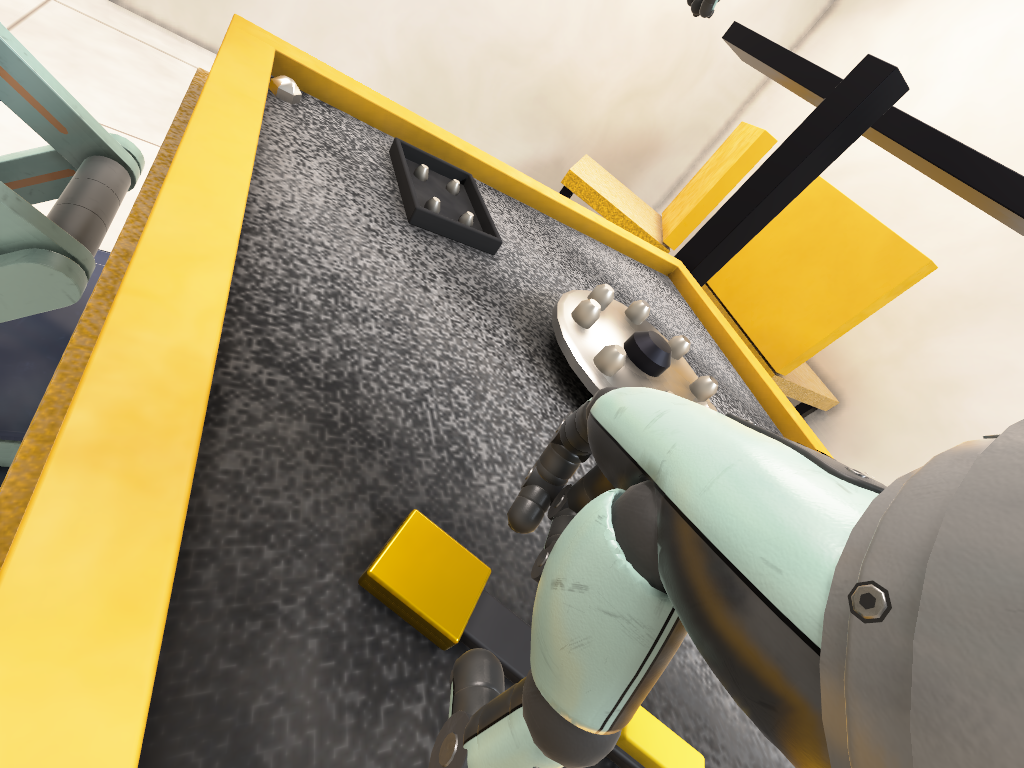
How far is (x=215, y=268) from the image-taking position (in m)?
0.231

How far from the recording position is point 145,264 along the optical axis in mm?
210

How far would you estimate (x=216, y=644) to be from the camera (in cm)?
15.8

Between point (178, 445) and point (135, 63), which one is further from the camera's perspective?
point (135, 63)

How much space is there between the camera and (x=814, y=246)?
1.471 meters

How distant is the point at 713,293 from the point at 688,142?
3.984ft

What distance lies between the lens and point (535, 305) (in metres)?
0.462

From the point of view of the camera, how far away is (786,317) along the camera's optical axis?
4.915ft

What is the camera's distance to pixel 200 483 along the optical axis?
18.7cm

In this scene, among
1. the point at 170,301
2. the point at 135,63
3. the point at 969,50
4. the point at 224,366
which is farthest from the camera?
the point at 969,50

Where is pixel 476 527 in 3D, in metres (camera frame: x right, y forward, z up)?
(-0.020, 0.249, -0.080)

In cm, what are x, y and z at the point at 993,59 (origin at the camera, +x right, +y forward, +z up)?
(171.9, 160.4, 115.9)

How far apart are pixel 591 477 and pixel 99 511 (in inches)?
6.36

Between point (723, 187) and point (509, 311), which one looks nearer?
point (509, 311)

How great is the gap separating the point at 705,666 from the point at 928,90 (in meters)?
2.474

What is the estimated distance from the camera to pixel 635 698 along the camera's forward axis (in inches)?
3.44

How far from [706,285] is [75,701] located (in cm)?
195.6

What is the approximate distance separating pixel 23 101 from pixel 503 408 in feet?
1.978

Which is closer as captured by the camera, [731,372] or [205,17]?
[731,372]

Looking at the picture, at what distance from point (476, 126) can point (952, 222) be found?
1938 mm

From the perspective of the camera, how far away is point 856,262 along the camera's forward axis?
4.464 ft

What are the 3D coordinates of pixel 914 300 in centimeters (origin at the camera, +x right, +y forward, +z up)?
(149.2, 166.5, 31.0)

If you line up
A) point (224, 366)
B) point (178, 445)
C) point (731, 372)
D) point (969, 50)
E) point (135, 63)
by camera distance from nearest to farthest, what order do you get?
1. point (178, 445)
2. point (224, 366)
3. point (731, 372)
4. point (135, 63)
5. point (969, 50)
